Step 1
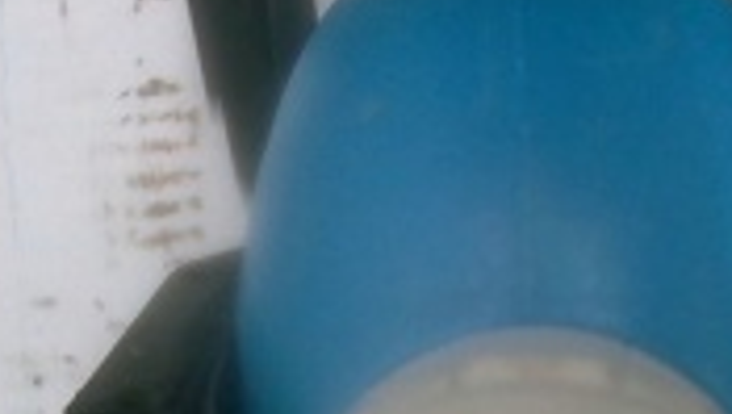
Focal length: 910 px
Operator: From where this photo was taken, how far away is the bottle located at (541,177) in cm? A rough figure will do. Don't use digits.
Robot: seven centimetres
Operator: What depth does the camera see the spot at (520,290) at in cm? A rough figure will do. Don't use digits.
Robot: seven centimetres
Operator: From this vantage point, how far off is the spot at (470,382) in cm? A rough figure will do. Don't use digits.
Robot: six centimetres
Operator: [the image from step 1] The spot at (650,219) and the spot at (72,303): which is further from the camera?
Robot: the spot at (72,303)
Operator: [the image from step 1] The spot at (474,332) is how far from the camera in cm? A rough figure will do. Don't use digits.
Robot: seven centimetres
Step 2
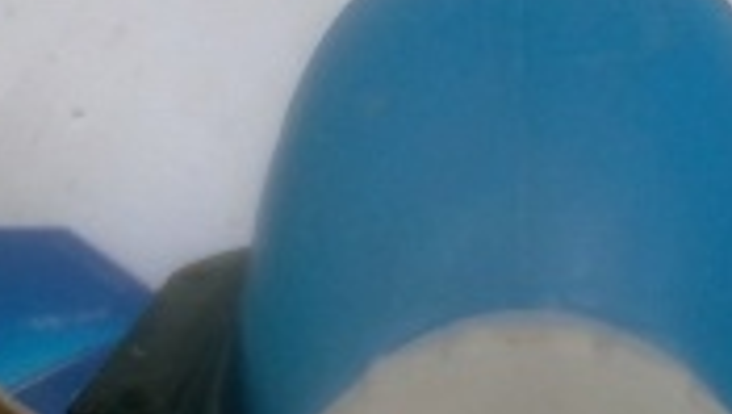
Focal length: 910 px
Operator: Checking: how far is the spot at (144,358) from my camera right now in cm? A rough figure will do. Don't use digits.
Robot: eight centimetres
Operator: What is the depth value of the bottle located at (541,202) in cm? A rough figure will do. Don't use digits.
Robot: seven centimetres
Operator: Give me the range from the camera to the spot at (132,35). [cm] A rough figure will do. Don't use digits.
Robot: forty-seven centimetres
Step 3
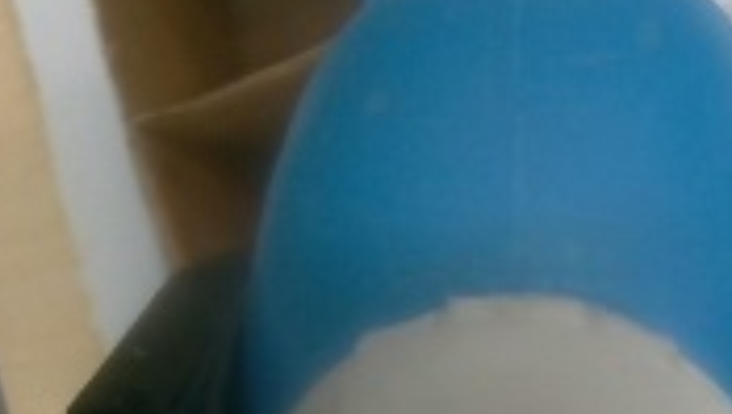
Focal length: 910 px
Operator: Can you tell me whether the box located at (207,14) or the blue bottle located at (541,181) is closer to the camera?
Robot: the blue bottle
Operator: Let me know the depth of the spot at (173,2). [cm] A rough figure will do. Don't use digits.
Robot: forty-two centimetres
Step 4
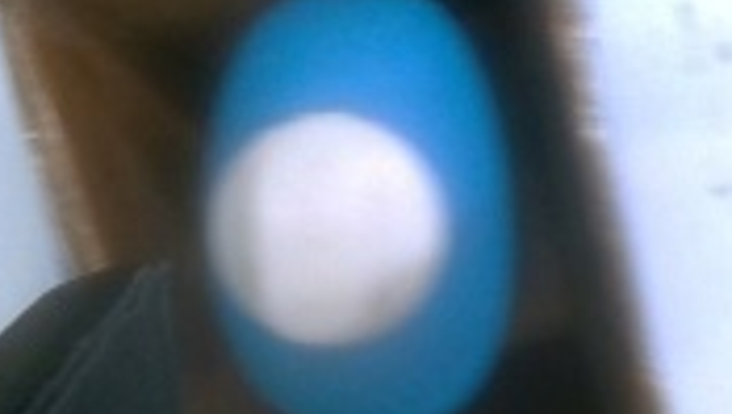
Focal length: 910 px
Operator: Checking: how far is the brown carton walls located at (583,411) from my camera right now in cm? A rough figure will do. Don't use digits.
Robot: thirty centimetres
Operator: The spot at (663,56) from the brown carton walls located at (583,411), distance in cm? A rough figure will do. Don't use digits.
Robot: twelve centimetres
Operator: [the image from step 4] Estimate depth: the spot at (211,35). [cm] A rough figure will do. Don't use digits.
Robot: twenty-three centimetres
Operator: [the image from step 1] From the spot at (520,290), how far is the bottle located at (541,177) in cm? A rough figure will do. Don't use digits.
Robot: one centimetre
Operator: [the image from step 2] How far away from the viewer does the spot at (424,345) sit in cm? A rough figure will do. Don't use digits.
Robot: seven centimetres
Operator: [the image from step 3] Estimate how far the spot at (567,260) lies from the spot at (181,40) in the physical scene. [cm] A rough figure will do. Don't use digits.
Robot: thirty-seven centimetres
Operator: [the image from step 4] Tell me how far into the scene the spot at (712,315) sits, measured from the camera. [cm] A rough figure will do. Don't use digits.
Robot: thirty centimetres
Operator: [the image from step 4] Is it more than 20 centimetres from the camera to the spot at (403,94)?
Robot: no
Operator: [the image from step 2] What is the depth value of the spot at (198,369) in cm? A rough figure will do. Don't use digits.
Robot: eight centimetres
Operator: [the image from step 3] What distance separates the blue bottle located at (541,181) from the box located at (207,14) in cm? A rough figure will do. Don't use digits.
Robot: forty-one centimetres
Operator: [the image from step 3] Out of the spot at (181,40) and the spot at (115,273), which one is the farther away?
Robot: the spot at (115,273)
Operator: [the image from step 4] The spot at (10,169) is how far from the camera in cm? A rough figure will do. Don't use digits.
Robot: thirty-six centimetres
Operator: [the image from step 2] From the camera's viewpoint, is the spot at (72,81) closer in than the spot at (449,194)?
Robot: no
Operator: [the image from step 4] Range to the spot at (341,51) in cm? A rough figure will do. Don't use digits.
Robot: sixteen centimetres
